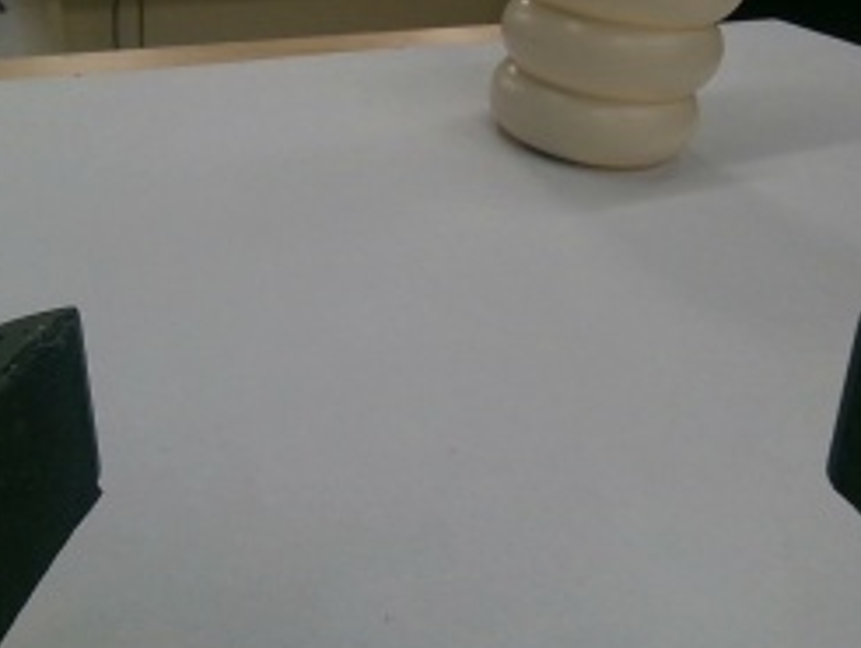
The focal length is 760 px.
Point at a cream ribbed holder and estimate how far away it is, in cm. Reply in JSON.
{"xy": [610, 26], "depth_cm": 32.9}
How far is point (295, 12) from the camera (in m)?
1.582
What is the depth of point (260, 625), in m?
0.158
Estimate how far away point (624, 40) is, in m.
0.328
